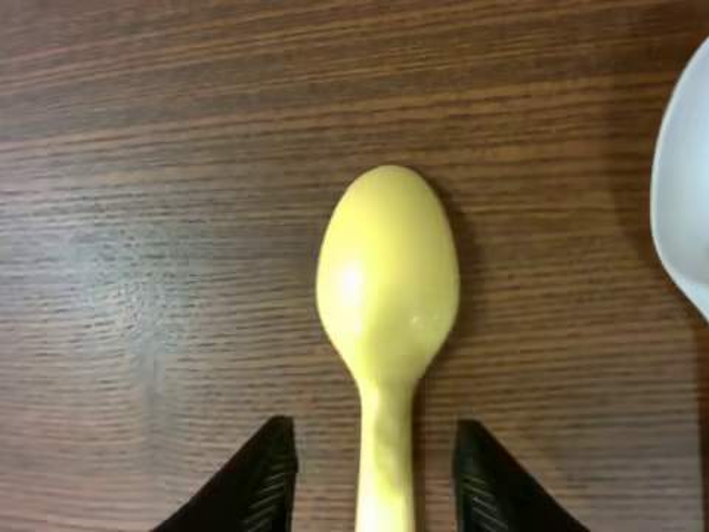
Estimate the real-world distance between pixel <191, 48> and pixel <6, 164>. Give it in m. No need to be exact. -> About 0.07m apart.
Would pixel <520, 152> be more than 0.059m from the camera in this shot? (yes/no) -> yes
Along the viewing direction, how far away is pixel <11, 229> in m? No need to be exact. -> Depth: 0.15m.
